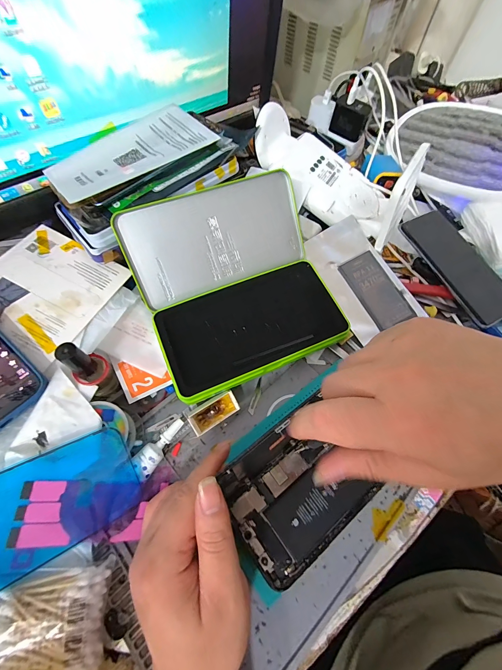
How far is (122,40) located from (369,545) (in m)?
0.50

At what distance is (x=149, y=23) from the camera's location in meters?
0.27

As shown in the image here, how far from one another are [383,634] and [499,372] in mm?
389

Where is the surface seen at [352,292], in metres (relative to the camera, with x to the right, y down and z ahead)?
(0.122, -0.052, 0.339)

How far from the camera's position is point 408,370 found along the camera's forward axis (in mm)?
136

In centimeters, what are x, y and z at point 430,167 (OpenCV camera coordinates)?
(25.9, -24.2, 40.6)

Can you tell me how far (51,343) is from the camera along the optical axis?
264mm

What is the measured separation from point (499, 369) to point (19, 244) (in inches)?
16.53

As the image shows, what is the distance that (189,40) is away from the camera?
0.971ft

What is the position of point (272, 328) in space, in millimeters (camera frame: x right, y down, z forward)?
(23, -7, 301)

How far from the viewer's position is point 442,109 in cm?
44.3

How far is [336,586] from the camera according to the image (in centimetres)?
22.4

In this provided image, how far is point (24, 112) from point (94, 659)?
435mm

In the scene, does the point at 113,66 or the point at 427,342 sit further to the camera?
the point at 113,66

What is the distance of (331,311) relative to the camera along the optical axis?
0.996 ft

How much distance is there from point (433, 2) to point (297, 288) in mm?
698

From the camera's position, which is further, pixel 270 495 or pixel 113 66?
pixel 113 66

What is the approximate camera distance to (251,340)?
0.965ft

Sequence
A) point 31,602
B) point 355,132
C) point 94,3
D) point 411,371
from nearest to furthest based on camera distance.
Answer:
point 411,371
point 31,602
point 94,3
point 355,132

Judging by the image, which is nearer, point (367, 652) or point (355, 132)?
point (367, 652)

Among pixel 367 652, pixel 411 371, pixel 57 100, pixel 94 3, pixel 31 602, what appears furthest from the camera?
pixel 367 652

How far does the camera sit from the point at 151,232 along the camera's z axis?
0.28m

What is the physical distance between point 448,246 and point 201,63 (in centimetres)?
36.6
